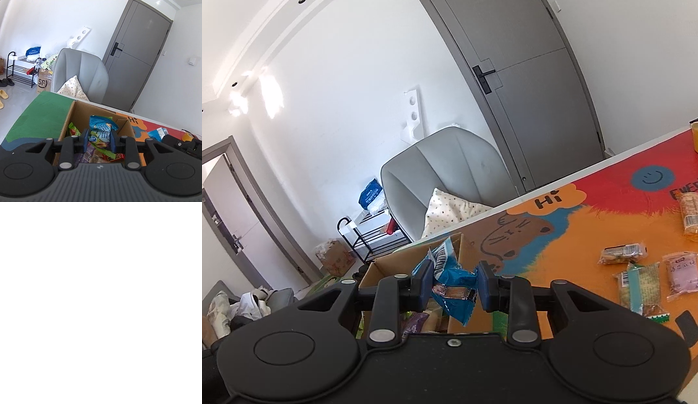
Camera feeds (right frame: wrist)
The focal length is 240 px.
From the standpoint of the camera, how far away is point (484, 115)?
5.805 ft

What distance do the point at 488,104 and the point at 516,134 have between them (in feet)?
1.055

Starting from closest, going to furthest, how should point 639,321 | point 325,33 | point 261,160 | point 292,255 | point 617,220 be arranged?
point 639,321 → point 617,220 → point 325,33 → point 261,160 → point 292,255

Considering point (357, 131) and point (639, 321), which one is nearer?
point (639, 321)

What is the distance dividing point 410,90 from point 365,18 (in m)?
0.780

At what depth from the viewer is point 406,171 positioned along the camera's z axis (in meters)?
0.912

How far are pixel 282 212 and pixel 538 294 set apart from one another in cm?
294.3

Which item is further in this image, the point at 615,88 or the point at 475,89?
the point at 475,89

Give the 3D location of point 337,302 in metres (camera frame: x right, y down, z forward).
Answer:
(-0.039, 0.034, 0.072)

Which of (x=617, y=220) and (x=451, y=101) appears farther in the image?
(x=451, y=101)

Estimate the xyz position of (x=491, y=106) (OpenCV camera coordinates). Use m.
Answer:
(0.314, -0.727, 1.735)

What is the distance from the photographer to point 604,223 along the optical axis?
321 millimetres

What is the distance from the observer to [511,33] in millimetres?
1459

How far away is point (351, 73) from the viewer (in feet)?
5.592

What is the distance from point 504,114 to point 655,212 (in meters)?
1.634

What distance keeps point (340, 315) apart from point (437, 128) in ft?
6.234

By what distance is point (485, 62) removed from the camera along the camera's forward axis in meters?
1.586

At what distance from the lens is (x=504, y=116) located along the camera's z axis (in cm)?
176.0

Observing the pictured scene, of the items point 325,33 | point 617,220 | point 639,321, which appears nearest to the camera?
point 639,321

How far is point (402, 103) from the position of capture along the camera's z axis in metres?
1.790

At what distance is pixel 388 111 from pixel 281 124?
1.217 m

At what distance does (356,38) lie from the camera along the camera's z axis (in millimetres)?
1559

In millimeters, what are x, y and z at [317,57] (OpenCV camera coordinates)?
(-1168, -1278, 1637)
